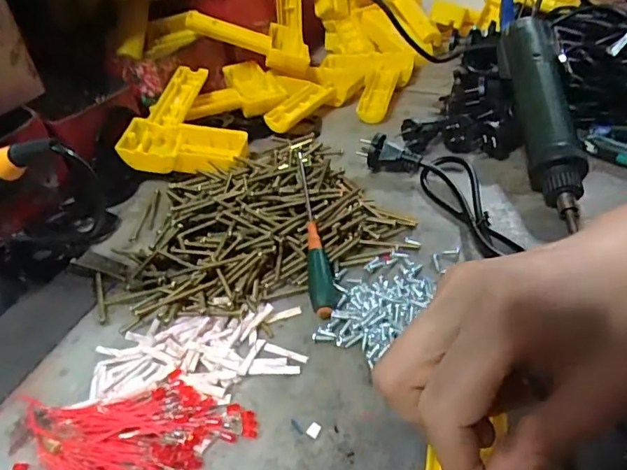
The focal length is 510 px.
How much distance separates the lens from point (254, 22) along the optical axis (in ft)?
2.048

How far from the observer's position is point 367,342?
31.2 cm

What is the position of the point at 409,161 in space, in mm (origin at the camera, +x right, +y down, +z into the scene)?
(86, -66, 455)

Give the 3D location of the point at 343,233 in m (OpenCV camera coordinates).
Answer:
(0.023, -0.001, 0.380)

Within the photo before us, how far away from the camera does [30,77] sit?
1.526ft

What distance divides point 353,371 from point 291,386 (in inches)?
1.48

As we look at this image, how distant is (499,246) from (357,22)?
17.09 inches

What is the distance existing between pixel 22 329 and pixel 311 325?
0.675 ft

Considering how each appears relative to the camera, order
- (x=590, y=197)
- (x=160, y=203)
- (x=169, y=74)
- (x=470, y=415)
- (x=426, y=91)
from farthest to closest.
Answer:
1. (x=426, y=91)
2. (x=169, y=74)
3. (x=160, y=203)
4. (x=590, y=197)
5. (x=470, y=415)

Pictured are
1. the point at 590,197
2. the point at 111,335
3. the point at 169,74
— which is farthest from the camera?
the point at 169,74

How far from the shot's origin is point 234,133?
0.486 meters

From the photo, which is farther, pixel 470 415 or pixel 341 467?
pixel 341 467

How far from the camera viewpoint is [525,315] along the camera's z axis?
0.162m

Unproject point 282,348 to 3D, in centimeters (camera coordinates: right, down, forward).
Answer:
(-2.0, 7.2, 31.8)

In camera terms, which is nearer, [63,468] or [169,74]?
[63,468]

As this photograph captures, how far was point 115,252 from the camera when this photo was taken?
1.357 ft

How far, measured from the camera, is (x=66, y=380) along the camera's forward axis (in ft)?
1.039

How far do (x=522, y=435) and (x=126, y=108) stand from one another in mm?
476

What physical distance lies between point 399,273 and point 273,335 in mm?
99

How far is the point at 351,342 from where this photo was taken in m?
0.317

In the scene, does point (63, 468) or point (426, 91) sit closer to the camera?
point (63, 468)

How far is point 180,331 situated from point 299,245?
10.2 centimetres

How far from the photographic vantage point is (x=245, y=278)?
0.352 metres
